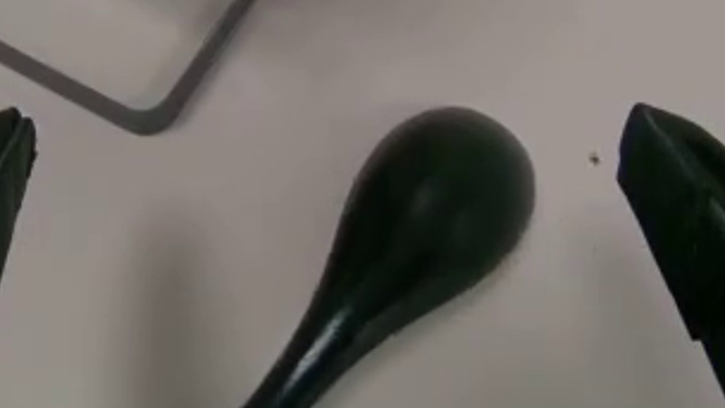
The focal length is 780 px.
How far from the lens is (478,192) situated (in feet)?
0.491

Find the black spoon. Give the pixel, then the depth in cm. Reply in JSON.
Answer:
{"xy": [435, 196], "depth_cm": 14.8}

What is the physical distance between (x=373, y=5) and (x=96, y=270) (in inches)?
3.52

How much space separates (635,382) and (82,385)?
0.114 metres

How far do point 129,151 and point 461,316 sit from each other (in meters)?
0.079

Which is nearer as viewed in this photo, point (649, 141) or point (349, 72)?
point (649, 141)

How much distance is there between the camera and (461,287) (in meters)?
0.156

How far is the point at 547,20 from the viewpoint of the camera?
7.60 inches

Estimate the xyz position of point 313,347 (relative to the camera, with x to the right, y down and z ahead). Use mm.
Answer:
(-10, 27, 146)

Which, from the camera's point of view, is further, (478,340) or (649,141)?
(478,340)

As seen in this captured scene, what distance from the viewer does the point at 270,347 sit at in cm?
16.0

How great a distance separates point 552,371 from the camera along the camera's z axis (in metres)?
0.169

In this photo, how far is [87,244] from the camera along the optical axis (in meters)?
0.158

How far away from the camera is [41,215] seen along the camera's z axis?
0.158 meters

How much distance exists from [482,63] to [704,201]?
9.1 cm

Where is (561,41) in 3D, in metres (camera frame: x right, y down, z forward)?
(0.047, -0.039, 0.192)

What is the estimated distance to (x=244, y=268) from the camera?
16.3 centimetres
